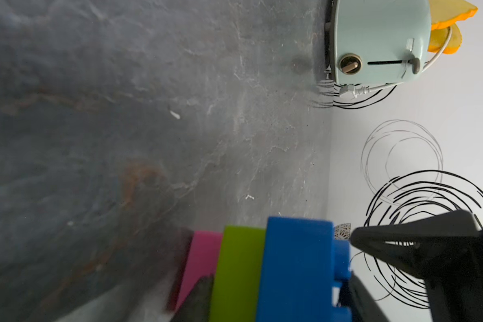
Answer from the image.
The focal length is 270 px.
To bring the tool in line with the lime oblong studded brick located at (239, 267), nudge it left.
